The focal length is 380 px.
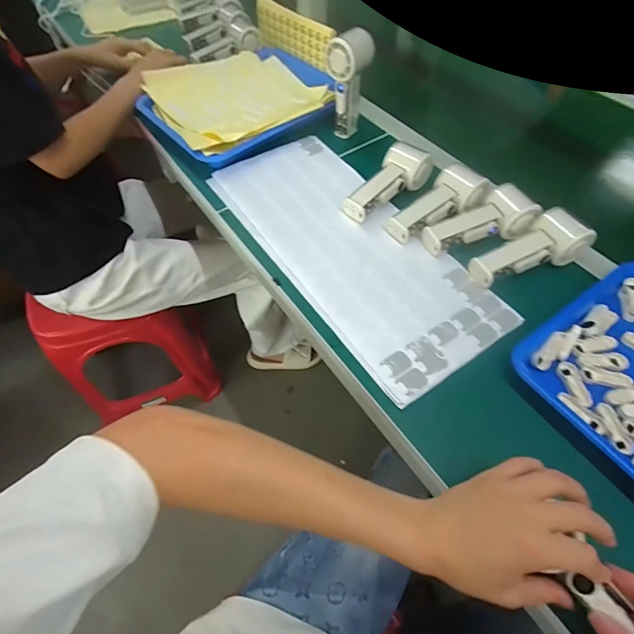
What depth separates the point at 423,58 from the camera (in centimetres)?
138.3

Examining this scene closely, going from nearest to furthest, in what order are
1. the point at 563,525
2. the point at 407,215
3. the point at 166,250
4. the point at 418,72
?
the point at 563,525 → the point at 407,215 → the point at 166,250 → the point at 418,72

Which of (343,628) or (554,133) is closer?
(343,628)

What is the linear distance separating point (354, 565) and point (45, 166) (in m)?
0.70

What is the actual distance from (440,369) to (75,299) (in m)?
0.65

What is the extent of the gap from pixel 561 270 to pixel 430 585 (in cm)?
71.6

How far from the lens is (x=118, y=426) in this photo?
0.901ft

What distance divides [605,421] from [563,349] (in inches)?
3.18

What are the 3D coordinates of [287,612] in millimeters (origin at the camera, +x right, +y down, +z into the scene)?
(-33, 332, 425)

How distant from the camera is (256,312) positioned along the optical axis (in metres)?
0.93

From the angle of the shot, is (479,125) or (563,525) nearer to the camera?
(563,525)

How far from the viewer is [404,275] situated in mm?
502

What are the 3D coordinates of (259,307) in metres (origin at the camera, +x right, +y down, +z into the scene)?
(-0.140, -0.024, 0.924)

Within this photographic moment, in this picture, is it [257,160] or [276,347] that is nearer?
[257,160]

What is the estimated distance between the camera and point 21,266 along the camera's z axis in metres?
0.71

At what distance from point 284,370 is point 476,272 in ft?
2.63

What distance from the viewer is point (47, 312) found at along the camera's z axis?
779 millimetres

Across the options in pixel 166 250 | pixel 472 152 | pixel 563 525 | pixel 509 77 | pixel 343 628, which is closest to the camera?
pixel 563 525

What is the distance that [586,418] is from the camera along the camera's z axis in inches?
15.54

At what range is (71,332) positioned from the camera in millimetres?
818

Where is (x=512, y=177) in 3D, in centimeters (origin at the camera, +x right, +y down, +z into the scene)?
(59.0, -42.0, 114.1)

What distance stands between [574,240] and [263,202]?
1.394 feet

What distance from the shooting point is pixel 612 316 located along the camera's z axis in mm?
450
